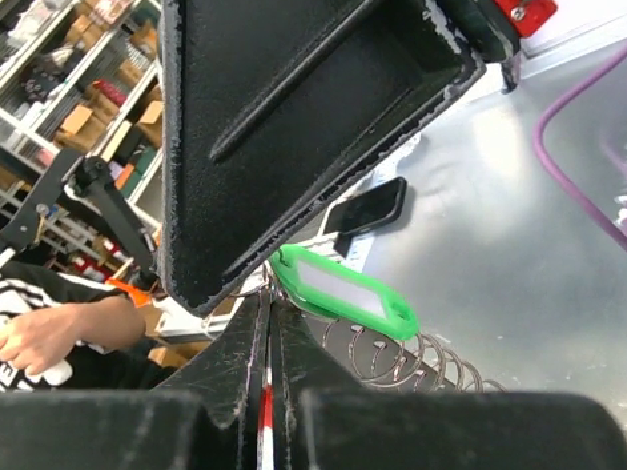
Tell me the distance from the viewpoint to the spot at column 35, row 95. Answer: 320.3 centimetres
Which one's further back, the spot at column 499, row 410 or the spot at column 559, row 120? Answer: The spot at column 559, row 120
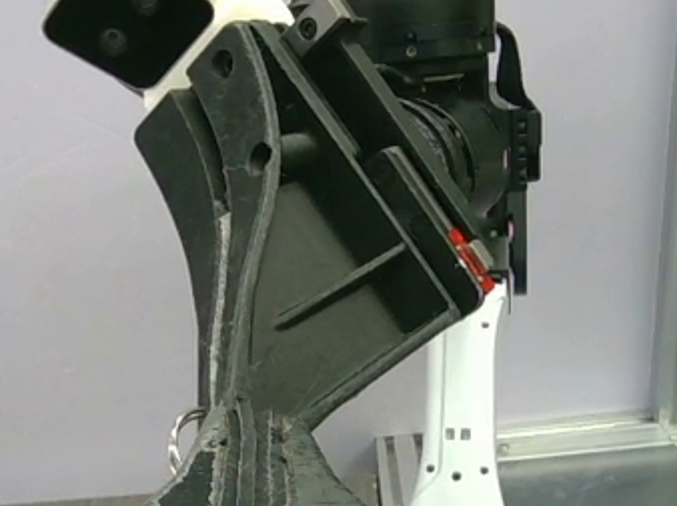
Tell me the distance from the viewpoint to the spot at column 385, row 251. Answer: 20.9 centimetres
Which one's further back, the spot at column 495, row 501 or the spot at column 139, row 363? Answer: The spot at column 139, row 363
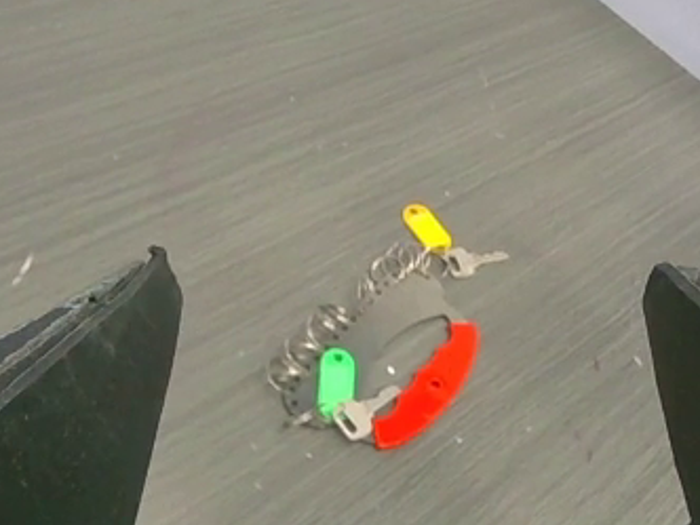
Tell me the distance from the viewpoint to the spot at column 100, row 323. Answer: 11.9 centimetres
Which one's further back, the spot at column 85, row 323 or the spot at column 545, row 127? Answer: The spot at column 545, row 127
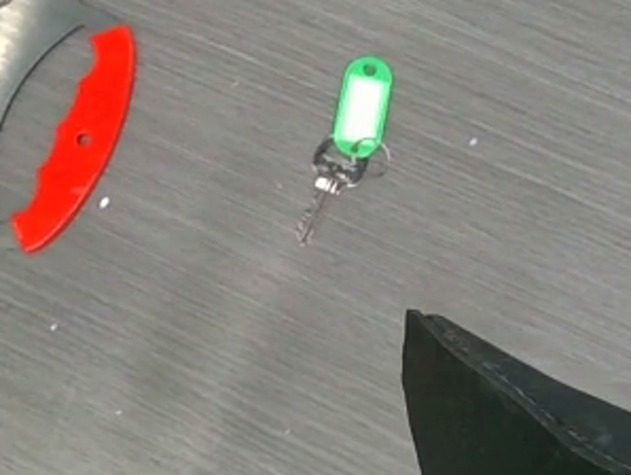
Tell me the distance from the viewpoint to the spot at column 189, row 393. Answer: 37.1 centimetres
Which one's further back, the spot at column 443, row 389 or the spot at column 547, row 251? Answer: The spot at column 547, row 251
